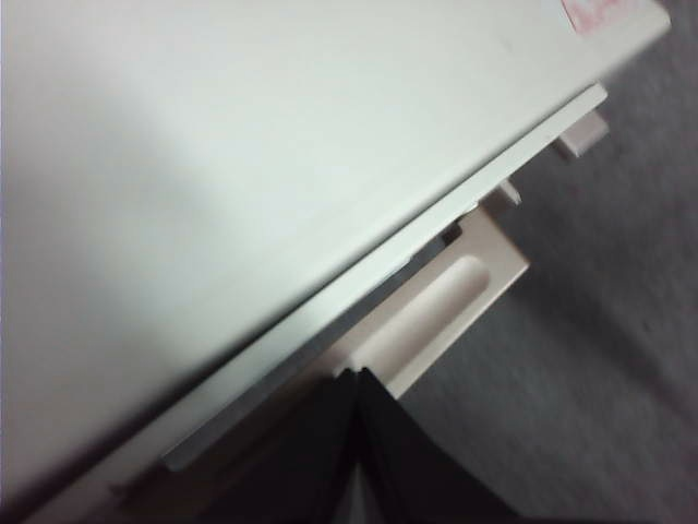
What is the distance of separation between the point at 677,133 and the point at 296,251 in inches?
22.37

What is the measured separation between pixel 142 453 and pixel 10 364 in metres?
0.031

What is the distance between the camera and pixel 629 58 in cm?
19.9

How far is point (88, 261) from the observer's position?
0.107 meters

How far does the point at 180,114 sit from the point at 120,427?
7.4cm

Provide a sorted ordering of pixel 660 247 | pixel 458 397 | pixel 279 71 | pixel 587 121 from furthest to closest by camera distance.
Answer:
pixel 660 247 > pixel 458 397 > pixel 587 121 > pixel 279 71

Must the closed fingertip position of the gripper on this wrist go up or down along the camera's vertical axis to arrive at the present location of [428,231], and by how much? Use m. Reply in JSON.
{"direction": "up", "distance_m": 0.038}

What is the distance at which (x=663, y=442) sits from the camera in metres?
0.380

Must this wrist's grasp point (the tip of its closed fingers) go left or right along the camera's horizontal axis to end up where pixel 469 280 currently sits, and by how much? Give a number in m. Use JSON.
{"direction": "right", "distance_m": 0.032}

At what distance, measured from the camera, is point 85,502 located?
0.310 ft

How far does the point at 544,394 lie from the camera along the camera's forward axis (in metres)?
0.364

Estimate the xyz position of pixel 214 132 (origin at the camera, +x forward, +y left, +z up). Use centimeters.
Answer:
(12.6, 3.6, 3.3)

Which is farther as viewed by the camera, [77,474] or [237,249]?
[237,249]

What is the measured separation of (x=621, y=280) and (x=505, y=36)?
0.323 m

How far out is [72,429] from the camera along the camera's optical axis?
98mm

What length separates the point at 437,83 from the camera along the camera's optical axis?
0.157 m

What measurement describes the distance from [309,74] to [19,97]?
7.1cm

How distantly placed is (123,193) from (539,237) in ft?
1.219

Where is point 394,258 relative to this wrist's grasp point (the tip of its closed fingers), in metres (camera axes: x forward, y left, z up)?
(0.006, -0.009, 0.031)

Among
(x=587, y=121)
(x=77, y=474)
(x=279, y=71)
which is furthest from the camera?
(x=587, y=121)

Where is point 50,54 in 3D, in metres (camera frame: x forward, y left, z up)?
(0.118, 0.073, 0.050)

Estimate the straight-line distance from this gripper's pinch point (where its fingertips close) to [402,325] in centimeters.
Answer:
2.1

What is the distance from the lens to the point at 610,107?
0.521m

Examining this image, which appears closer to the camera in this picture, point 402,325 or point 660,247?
point 402,325

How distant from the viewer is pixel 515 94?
0.166 metres

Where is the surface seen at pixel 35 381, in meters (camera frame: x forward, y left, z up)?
(0.098, 0.063, -0.023)

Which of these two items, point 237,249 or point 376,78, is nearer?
point 237,249
